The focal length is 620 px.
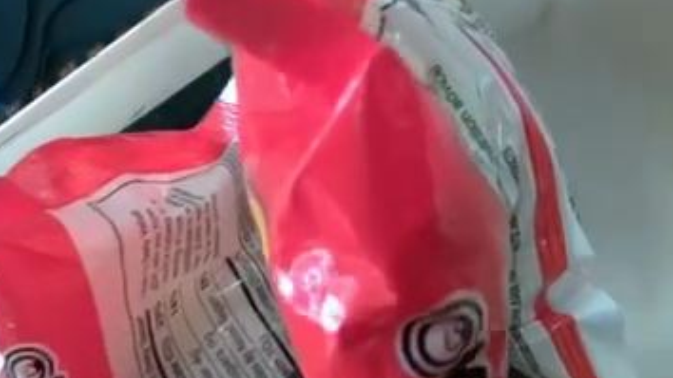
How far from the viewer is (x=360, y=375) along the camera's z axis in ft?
0.184

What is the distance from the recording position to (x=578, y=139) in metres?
0.180

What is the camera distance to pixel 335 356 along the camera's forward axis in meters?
0.056

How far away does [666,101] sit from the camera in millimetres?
175

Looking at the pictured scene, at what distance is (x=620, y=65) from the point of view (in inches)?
6.89

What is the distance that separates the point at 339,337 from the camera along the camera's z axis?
0.056 meters

